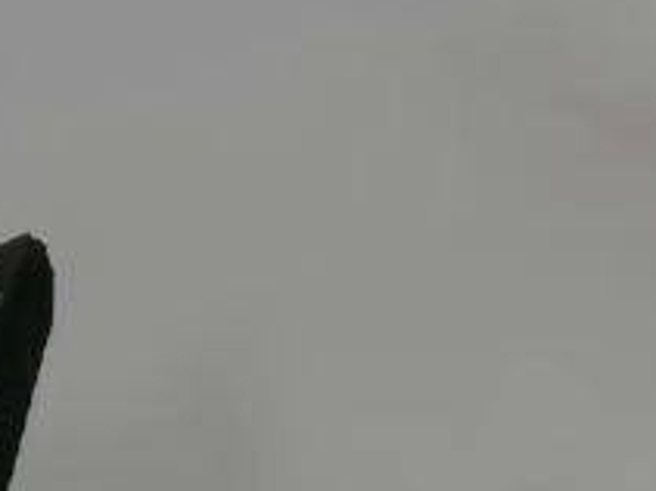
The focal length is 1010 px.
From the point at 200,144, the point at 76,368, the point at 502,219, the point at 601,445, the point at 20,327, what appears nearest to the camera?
the point at 20,327

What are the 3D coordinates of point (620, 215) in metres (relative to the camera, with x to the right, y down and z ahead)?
(0.105, -0.010, 0.360)

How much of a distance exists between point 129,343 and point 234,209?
7.4 centimetres

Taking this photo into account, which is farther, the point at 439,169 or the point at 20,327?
the point at 439,169

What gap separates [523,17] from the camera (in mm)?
476

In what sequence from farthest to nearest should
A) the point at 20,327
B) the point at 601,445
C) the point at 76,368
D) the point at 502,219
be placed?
the point at 502,219
the point at 76,368
the point at 601,445
the point at 20,327

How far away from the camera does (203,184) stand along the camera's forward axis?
38.1 centimetres

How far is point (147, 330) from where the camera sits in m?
0.321

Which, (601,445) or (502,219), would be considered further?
(502,219)

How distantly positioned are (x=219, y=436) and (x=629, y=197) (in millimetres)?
178

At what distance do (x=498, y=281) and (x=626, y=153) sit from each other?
9.2cm

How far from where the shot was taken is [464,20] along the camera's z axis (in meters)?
0.474

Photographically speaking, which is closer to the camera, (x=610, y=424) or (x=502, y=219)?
(x=610, y=424)

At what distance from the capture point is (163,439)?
0.286m

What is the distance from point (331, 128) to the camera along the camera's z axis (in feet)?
1.336

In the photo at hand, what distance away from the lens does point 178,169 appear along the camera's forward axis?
0.388 metres

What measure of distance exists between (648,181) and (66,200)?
216 millimetres

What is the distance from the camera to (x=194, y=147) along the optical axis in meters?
0.400

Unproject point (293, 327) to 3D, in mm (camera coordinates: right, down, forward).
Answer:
(-11, 27, 321)

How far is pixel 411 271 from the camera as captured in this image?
0.340 metres

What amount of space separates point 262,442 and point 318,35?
0.238m

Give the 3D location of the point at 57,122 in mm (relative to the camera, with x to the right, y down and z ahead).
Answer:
(-111, -50, 416)

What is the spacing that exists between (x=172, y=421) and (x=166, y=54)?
0.217m
